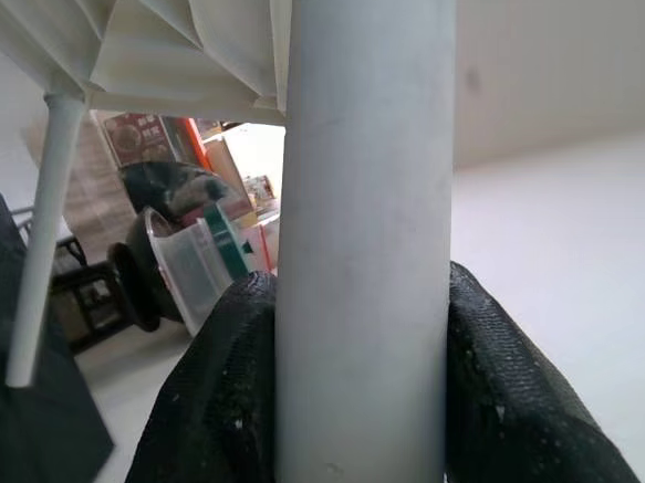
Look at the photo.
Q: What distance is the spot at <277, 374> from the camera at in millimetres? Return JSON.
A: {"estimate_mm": 71}
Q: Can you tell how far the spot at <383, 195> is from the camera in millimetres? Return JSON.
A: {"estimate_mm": 65}
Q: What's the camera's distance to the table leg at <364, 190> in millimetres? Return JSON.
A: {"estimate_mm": 65}
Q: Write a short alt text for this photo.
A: A pale, smooth pole stands between two black gripper fingers in a cluttered room.
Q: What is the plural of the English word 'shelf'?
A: The plural of 'shelf' is 'shelves'.
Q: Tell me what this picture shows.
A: It is a close view of a light grey pole between black gripper fingers, with a white ribbed object above and a clear container and other clutter behind.
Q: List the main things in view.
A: pale poles, black gripper fingers, clear plastic container, white ribbed panel, dark furniture
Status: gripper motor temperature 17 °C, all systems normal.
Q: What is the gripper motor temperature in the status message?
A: The gripper motor temperature is 17 °C.
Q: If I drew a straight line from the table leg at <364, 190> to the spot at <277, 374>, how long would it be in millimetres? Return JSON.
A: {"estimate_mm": 32}
